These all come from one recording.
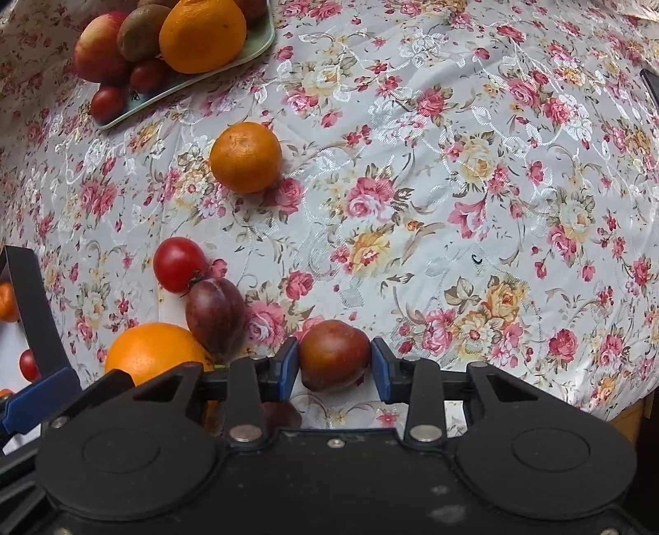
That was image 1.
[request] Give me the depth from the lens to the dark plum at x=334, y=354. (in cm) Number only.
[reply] 12
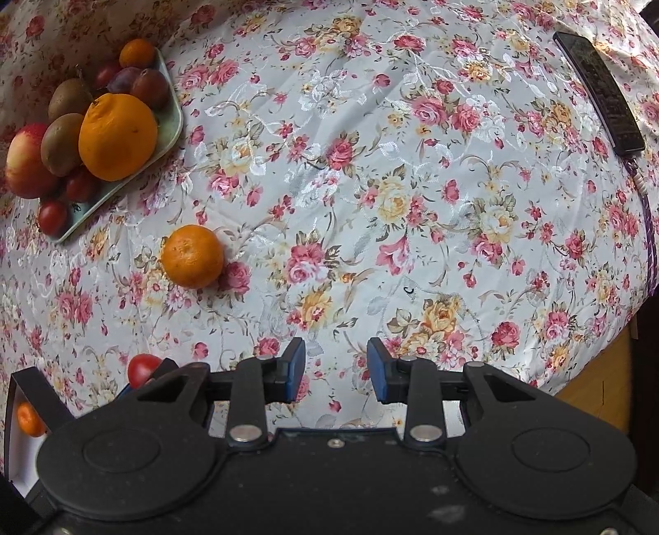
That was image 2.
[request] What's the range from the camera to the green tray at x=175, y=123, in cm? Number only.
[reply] 20
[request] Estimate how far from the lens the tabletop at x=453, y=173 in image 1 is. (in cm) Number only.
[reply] 17
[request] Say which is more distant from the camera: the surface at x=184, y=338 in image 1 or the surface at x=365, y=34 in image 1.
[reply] surface at x=365, y=34 in image 1
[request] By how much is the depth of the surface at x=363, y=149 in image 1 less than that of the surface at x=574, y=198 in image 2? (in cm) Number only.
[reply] 3
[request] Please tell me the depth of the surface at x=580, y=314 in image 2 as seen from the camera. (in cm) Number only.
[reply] 21
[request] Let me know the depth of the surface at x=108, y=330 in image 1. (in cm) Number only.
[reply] 18
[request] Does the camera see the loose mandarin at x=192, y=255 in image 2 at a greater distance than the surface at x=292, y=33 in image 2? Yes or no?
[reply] No
